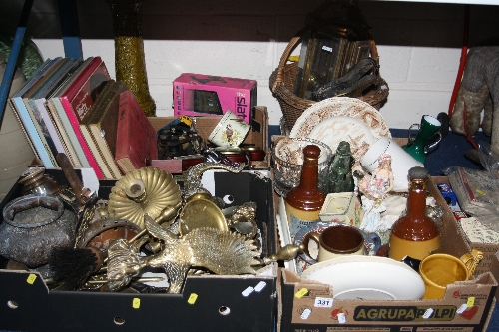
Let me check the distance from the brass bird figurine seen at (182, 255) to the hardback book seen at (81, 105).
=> ~0.49 m
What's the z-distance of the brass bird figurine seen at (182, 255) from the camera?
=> Somewhere near 1.43 m.
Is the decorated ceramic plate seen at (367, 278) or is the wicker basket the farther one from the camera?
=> The wicker basket is deeper.
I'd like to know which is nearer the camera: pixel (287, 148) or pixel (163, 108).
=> Going with pixel (287, 148).
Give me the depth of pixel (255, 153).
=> 1.85 m or so.
